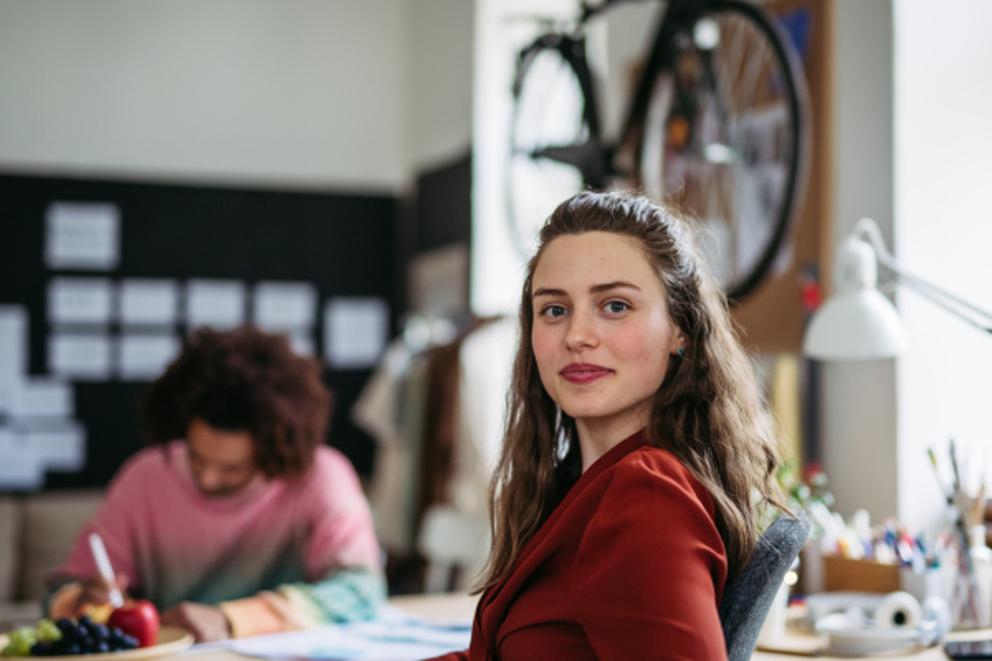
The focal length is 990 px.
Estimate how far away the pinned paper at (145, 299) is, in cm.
480.9
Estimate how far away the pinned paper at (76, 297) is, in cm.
471.5
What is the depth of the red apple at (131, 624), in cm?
166.4
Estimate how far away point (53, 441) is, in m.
4.652
